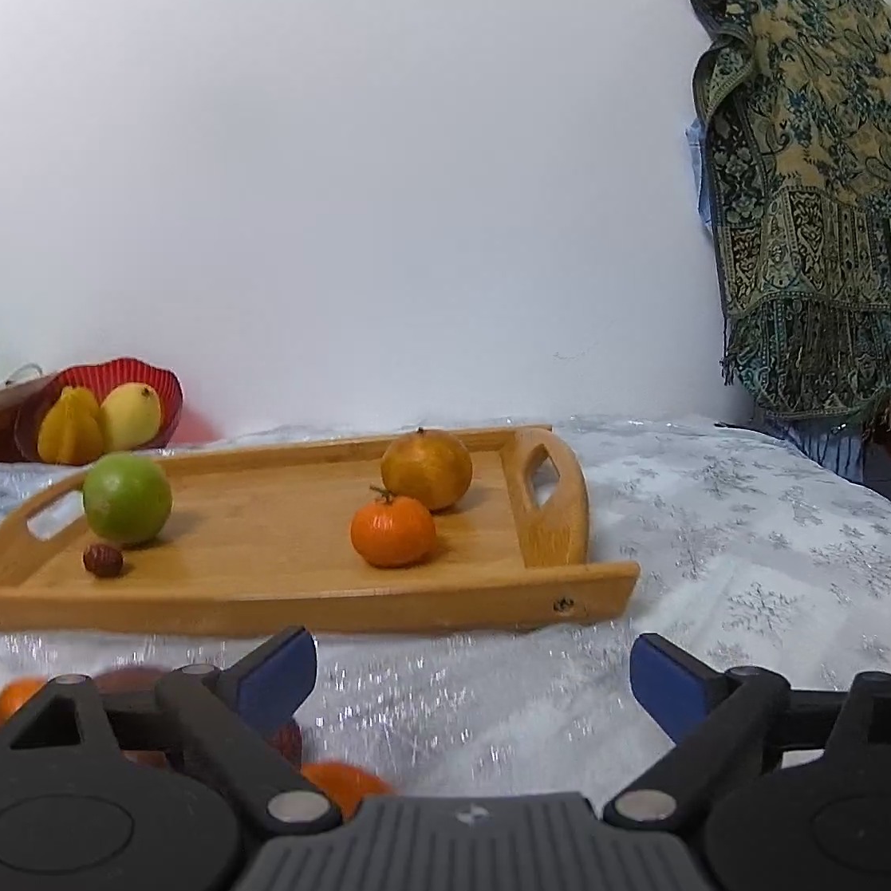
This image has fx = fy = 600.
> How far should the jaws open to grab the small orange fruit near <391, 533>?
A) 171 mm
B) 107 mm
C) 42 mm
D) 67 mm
C
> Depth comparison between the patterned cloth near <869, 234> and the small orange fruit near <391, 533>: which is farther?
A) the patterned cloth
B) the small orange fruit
A
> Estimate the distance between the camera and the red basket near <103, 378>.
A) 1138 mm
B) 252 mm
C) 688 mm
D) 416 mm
C
